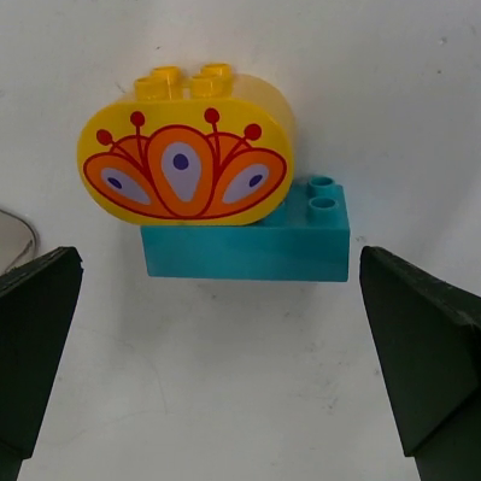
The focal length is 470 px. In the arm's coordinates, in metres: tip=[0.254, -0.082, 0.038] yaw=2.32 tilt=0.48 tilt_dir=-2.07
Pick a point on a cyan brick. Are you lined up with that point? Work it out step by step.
Cyan brick: pixel (250, 246)
Going straight down, the gripper lands at: (216, 256)
Gap right in the picture: about 0.011 m
Gap up in the picture: about 0.007 m
Picture right, in the arm's axes = (cos(yaw), sin(yaw)) = (cos(2.32), sin(2.32)) = (-0.681, 0.732)
Picture up, in the arm's axes = (-sin(yaw), cos(yaw)) = (-0.732, -0.681)
Move = gap right * picture right + gap up * picture up = 0.011 * (-0.681, 0.732) + 0.007 * (-0.732, -0.681) = (-0.013, 0.003) m
New position = tip + move = (0.254, -0.082) + (-0.013, 0.003) = (0.241, -0.079) m
Distance to move = sqrt((-0.013)^2 + 0.003^2) = 0.013 m
Lined up (within 0.02 m)? 0.013 < 0.02, so yes
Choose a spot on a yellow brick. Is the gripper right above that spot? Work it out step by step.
Yellow brick: pixel (187, 163)
Going straight down, the gripper lands at: (216, 256)
Gap right in the picture: about -0.006 m
Gap up in the picture: about 0.033 m
Picture right, in the arm's axes = (cos(yaw), sin(yaw)) = (cos(2.32), sin(2.32)) = (-0.681, 0.732)
Picture up, in the arm's axes = (-sin(yaw), cos(yaw)) = (-0.732, -0.681)
Move = gap right * picture right + gap up * picture up = -0.006 * (-0.681, 0.732) + 0.033 * (-0.732, -0.681) = (-0.020, -0.027) m
New position = tip + move = (0.254, -0.082) + (-0.020, -0.027) = (0.234, -0.109) m
Distance to move = sqrt((-0.020)^2 + (-0.027)^2) = 0.034 m
Lined up (within 0.02 m)? 0.034 >= 0.02, so no
